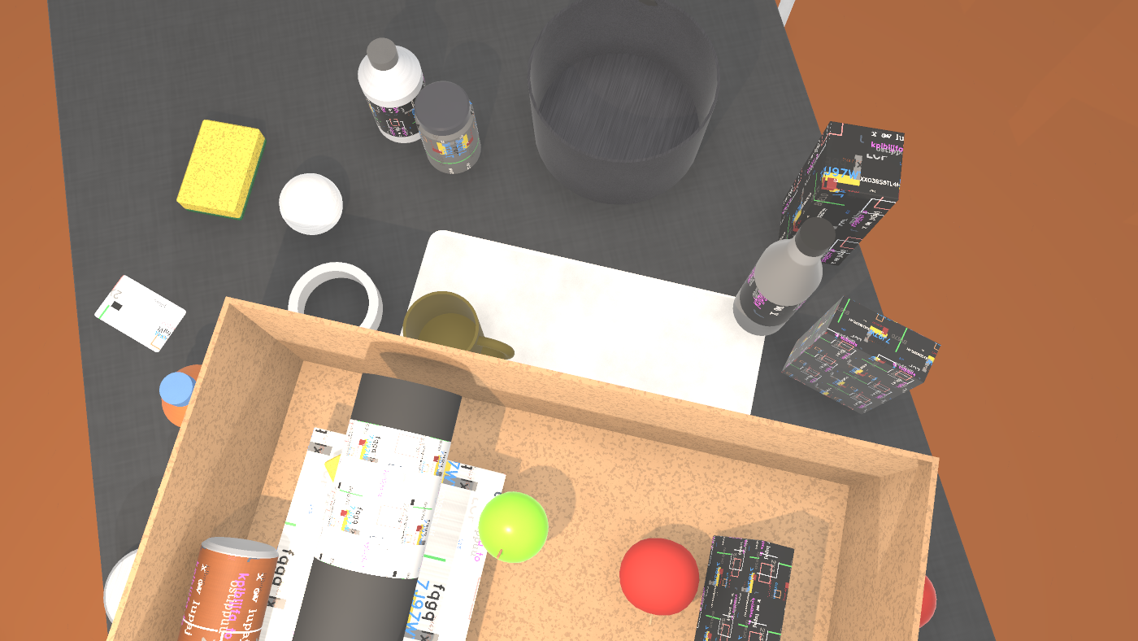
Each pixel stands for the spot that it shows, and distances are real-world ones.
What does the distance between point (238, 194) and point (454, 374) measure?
0.354m

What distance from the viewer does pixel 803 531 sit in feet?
2.977

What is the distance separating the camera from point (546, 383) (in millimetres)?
764

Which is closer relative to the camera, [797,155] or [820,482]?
[820,482]

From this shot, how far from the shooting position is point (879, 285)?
1.836 metres

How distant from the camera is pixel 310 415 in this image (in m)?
0.938

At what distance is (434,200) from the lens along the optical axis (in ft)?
3.301

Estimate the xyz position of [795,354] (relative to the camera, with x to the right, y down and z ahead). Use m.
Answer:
(0.233, 0.035, 0.916)

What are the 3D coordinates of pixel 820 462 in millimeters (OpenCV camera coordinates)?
(234, 132, 827)

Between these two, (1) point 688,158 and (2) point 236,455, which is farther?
(1) point 688,158

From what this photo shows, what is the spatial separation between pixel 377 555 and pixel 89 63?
2.392 ft

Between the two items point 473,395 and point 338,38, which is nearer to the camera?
point 473,395

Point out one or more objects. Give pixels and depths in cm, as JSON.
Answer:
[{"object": "sponge", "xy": [222, 170], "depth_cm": 98.5}, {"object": "mug", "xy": [451, 325], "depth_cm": 96.3}]

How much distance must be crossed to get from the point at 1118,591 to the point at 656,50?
1.406 m

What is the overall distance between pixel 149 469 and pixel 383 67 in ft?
1.582

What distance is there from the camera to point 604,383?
2.385 feet

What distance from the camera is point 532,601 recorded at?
0.889 m

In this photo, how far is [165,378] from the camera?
81.3 cm
